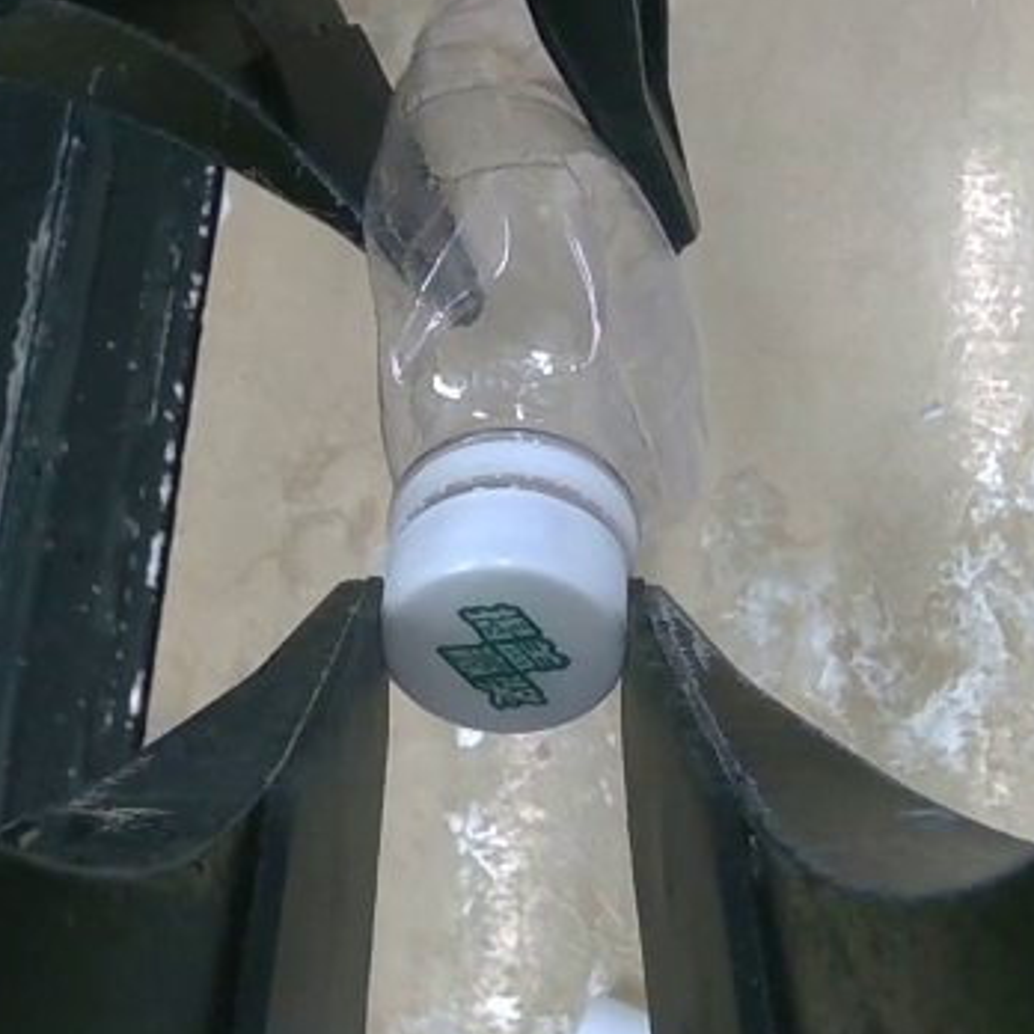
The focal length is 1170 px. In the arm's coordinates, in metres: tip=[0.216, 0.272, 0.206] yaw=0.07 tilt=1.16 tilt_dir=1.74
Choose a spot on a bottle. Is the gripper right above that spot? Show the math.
Bottle: at (539, 363)
Spot straight below the gripper: (508, 610)
Gap right in the picture ≈ 0.006 m
Gap up in the picture ≈ 0.031 m
Picture right, in the arm's axes = (cos(yaw), sin(yaw)) = (cos(0.07), sin(0.07)) = (0.998, 0.070)
Picture up, in the arm's axes = (-sin(yaw), cos(yaw)) = (-0.070, 0.998)
Move = gap right × picture right + gap up × picture up = 0.006 × (0.998, 0.070) + 0.031 × (-0.070, 0.998) = (0.004, 0.031) m
Goal = tip + move = (0.216, 0.272) + (0.004, 0.031) = (0.220, 0.303) m
Length of the move = √(0.004² + 0.031²) = 0.031 m
Lined up (within 0.02 m)? 0.031 ≥ 0.02, so no
